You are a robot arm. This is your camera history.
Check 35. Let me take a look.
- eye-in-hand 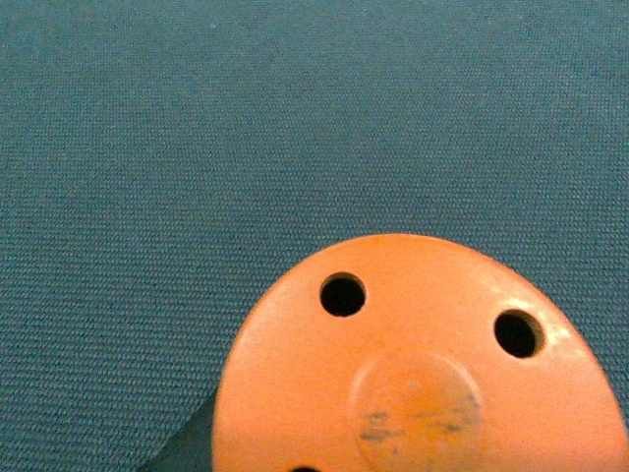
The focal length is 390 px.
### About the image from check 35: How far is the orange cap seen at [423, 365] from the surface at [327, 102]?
Looks like 0.154 m.

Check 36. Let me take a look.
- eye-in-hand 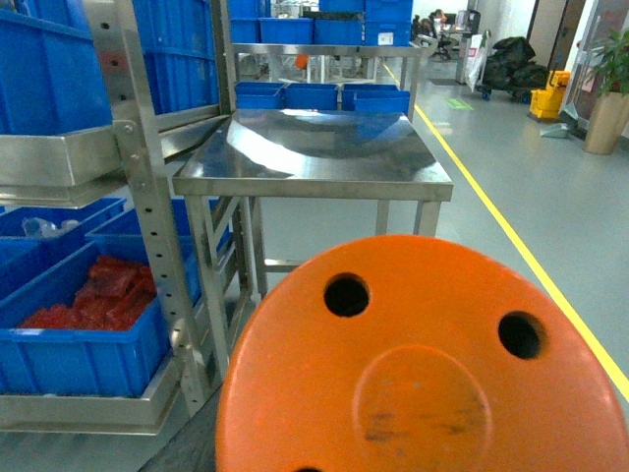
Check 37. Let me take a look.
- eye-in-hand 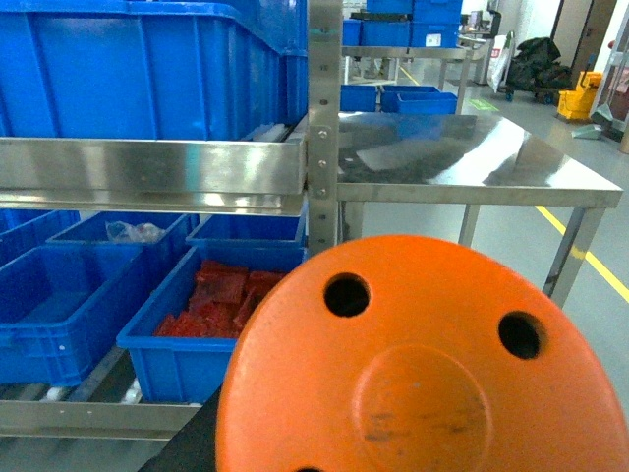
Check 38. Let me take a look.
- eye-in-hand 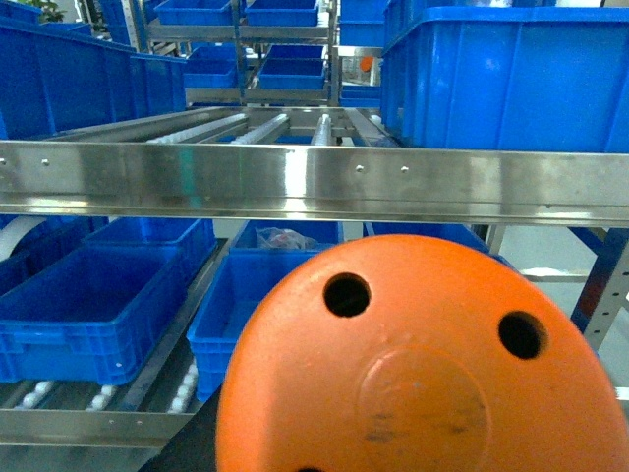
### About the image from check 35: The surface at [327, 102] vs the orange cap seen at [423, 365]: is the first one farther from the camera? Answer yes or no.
yes

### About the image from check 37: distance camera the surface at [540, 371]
About 0.073 m.

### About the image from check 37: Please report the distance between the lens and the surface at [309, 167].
0.655 m or so.

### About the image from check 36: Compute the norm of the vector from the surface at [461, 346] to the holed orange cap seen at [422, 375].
Roughly 0.010 m.

